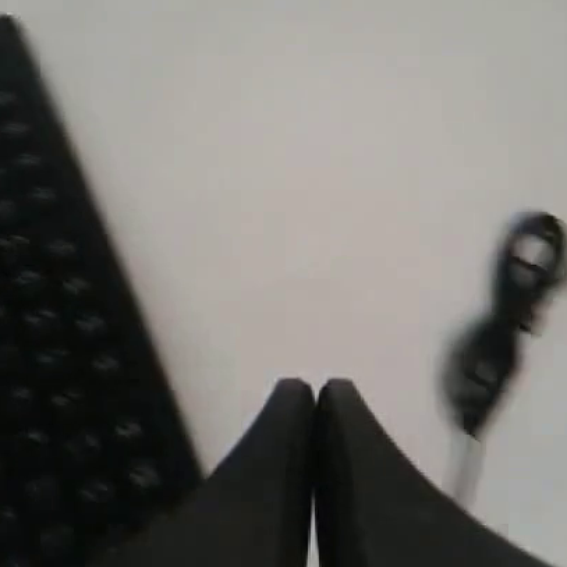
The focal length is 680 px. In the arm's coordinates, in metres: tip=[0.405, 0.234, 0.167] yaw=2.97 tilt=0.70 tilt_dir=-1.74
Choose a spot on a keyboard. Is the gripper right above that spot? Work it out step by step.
Keyboard: pixel (24, 436)
Going straight down, the gripper lands at: (303, 498)
Error right in the picture ≈ -0.112 m
Error up in the picture ≈ 0.022 m
Picture right, in the arm's axes = (cos(yaw), sin(yaw)) = (cos(2.97), sin(2.97)) = (-0.985, 0.171)
Picture up, in the arm's axes = (-sin(yaw), cos(yaw)) = (-0.171, -0.985)
Move = error right × picture right + error up × picture up = -0.112 × (-0.985, 0.171) + 0.022 × (-0.171, -0.985) = (0.107, -0.041) m
Target = tip + move = (0.405, 0.234) + (0.107, -0.041) = (0.512, 0.193) m
Distance to move = √(0.107² + (-0.041)²) = 0.115 m
Lined up (within 0.02 m)? 0.115 ≥ 0.02, so no
